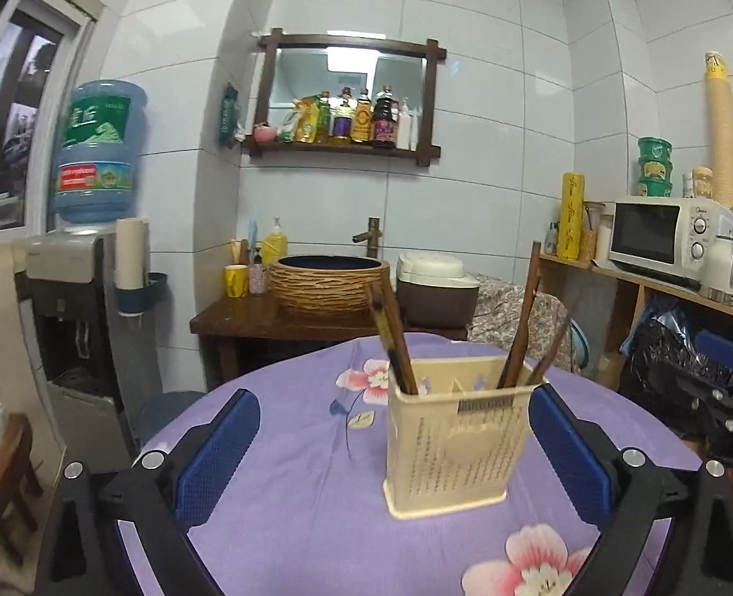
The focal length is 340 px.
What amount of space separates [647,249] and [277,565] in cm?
121.5

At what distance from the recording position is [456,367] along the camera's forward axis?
322 mm

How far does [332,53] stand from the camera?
1.111 metres

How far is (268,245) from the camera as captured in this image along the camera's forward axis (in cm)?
120.0

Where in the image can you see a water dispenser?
(70,303)

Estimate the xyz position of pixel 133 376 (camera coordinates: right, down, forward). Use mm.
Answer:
(-672, 223, 769)

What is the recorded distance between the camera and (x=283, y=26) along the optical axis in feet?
3.474

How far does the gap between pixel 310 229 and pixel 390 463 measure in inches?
43.04

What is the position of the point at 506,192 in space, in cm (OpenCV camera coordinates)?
(59.6, -45.4, 130.0)

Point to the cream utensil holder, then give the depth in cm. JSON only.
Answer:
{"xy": [451, 437], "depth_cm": 26.3}

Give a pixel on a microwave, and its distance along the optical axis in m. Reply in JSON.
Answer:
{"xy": [661, 235], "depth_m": 0.728}

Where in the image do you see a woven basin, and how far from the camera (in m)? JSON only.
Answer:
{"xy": [331, 287], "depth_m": 0.898}

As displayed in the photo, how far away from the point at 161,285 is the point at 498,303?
0.975 m

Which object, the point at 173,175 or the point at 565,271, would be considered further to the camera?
the point at 565,271

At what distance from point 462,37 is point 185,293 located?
59.02 inches

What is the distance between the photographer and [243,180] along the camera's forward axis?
3.978 ft

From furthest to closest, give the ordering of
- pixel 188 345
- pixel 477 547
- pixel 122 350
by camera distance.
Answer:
1. pixel 188 345
2. pixel 122 350
3. pixel 477 547

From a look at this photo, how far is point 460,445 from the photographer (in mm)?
267

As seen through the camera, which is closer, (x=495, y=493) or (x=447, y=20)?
(x=495, y=493)

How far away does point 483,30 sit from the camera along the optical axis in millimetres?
1100

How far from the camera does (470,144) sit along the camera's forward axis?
48.85 inches
